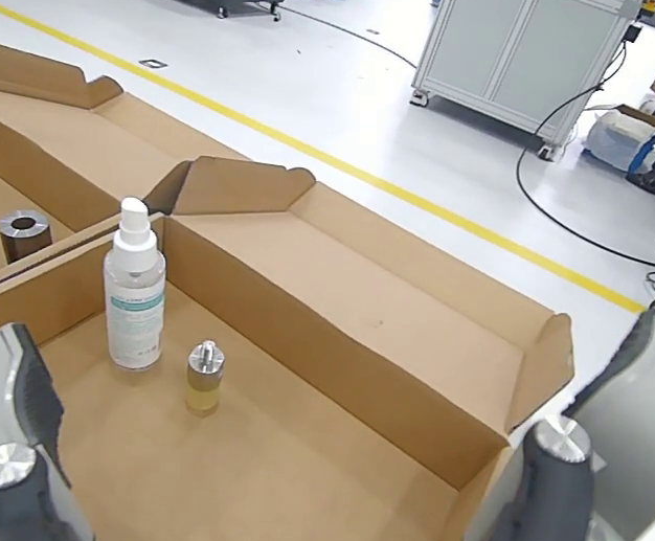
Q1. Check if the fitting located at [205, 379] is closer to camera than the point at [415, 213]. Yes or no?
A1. yes

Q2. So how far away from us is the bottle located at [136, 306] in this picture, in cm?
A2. 34.1 cm

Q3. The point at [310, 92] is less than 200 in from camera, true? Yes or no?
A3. yes

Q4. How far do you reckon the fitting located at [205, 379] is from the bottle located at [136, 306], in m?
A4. 0.070 m

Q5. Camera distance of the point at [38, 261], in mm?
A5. 359 mm

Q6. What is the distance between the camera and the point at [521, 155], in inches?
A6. 100.3 in

